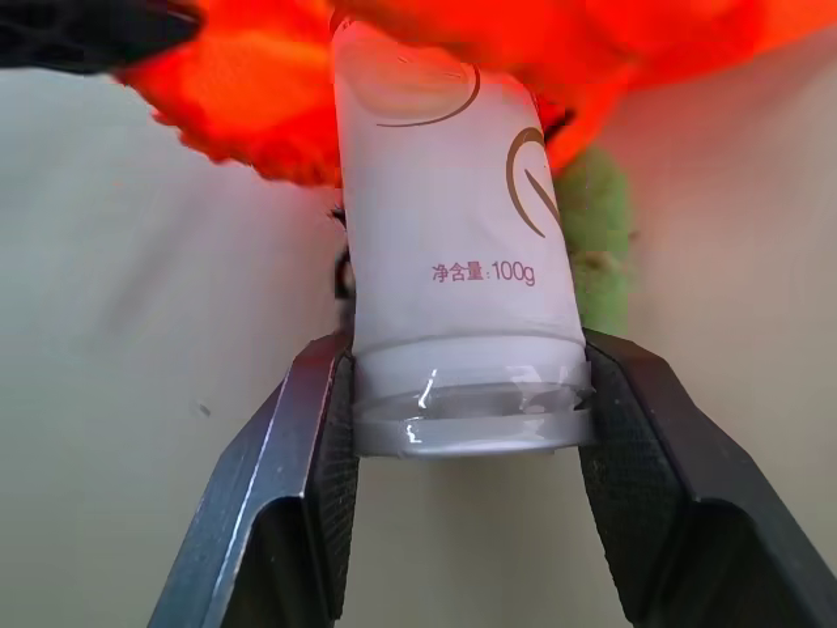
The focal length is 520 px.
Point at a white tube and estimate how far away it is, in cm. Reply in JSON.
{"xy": [453, 262], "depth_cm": 8.1}
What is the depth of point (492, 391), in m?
0.072
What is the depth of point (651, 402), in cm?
6.7
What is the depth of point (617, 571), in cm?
7.2
